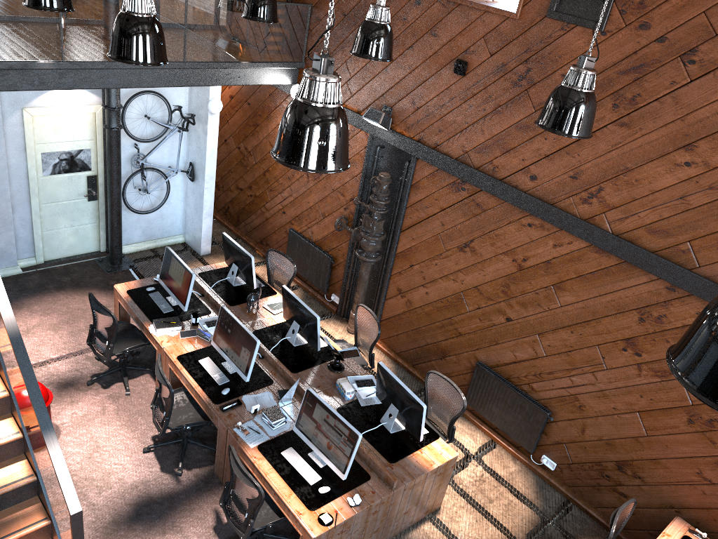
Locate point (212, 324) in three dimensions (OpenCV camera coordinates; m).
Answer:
(-1.67, 0.62, 7.06)

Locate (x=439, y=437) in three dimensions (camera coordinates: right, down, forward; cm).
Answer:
(80, 166, 614)

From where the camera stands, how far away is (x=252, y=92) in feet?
31.3

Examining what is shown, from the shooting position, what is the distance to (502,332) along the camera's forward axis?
696 cm

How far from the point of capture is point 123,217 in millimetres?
9280

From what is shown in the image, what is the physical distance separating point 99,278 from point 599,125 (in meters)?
6.82

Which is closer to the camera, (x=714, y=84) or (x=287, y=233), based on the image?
(x=714, y=84)

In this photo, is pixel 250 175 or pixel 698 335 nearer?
pixel 698 335

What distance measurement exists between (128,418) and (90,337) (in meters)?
1.03

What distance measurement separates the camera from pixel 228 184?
34.8 ft

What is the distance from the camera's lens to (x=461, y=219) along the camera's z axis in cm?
705

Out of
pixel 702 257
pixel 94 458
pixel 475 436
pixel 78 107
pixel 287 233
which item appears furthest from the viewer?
pixel 287 233

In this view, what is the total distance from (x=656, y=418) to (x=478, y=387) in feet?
6.59

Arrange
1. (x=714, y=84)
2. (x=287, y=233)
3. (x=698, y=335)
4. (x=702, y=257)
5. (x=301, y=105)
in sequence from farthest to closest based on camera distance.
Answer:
(x=287, y=233) → (x=702, y=257) → (x=714, y=84) → (x=301, y=105) → (x=698, y=335)

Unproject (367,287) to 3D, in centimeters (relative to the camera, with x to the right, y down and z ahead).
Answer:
(11, 24, 839)

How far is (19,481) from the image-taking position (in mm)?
4698

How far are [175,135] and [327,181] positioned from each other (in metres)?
2.48

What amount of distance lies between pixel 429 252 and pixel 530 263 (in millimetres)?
1394

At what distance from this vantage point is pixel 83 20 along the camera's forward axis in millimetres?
6391

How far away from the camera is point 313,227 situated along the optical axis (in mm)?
9118

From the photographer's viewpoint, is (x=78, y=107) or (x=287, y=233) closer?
(x=78, y=107)

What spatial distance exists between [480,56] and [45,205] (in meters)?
6.13

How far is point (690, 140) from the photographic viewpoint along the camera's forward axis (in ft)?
16.8
